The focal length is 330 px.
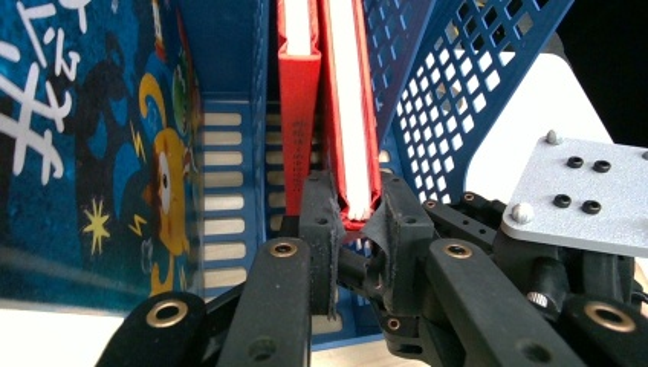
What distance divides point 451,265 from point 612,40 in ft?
4.839

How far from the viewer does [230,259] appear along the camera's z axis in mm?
299

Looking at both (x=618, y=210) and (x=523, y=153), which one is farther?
(x=523, y=153)

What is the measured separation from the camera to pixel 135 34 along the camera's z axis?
0.158 metres

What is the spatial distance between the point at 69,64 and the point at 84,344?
248 mm

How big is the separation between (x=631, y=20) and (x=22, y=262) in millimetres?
1515

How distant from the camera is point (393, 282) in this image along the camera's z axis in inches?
3.31

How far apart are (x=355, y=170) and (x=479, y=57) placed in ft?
0.697

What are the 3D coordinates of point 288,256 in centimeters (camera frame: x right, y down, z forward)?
(-0.8, 1.6, 7.1)

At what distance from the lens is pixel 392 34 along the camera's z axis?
211 millimetres

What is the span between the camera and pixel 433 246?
74mm

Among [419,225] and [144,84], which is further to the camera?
[144,84]

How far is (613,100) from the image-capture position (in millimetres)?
1078

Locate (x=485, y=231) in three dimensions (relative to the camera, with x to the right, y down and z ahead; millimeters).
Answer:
(84, 25, 172)

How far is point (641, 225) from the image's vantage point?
91 mm

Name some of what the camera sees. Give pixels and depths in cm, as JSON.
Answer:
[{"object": "glossy dark-blue cover", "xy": [84, 138], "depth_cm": 10.6}, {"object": "red hardcover book", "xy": [347, 100], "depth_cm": 9.6}]

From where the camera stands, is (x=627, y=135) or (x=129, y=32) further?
(x=627, y=135)

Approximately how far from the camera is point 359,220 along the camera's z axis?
93mm
